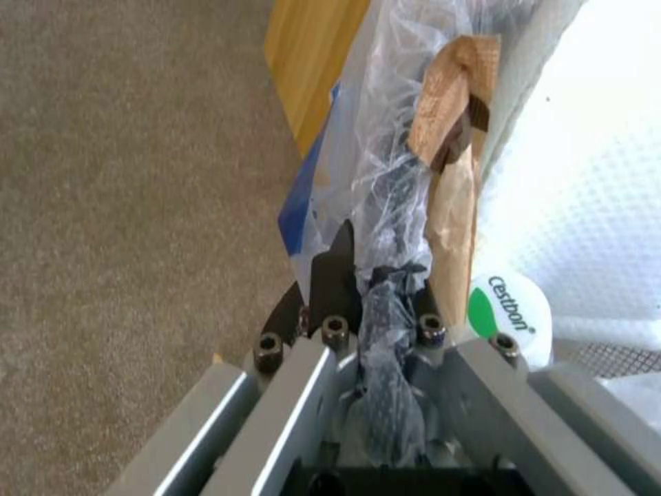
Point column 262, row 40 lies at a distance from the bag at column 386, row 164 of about 0.678 m.
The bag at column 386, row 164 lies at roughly 0.120 m from the camera.
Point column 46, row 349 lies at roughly 0.332 m from the camera.
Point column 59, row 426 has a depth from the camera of 0.312 m.
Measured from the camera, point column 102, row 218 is 0.409 m away.
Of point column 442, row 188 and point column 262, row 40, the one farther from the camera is point column 262, row 40.
